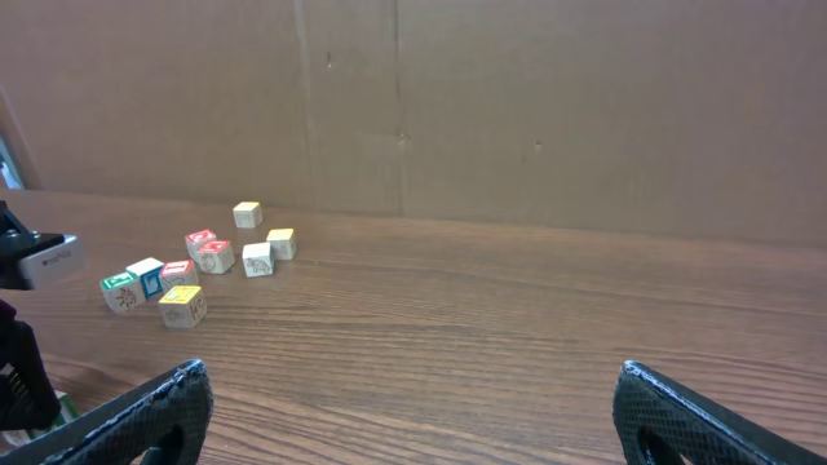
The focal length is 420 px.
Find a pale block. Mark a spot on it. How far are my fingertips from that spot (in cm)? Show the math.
Where the fingertips would meet: at (408, 384), depth ≈ 9.5 cm
Pale block: at (182, 305), depth ≈ 40.1 cm
Ahead = object depth − fingertip depth = 40.1 − 9.5 = 30.6 cm
Right of the fingertips ≈ -21.8 cm
Down from the fingertips ≈ 3.7 cm
Straight-line distance = √(ahead² + right² + down²) = √(30.6² + (-21.8)² + 3.7²) = 37.8 cm
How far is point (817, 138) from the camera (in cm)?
48.2
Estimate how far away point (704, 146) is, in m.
0.514
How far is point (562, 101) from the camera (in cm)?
53.2
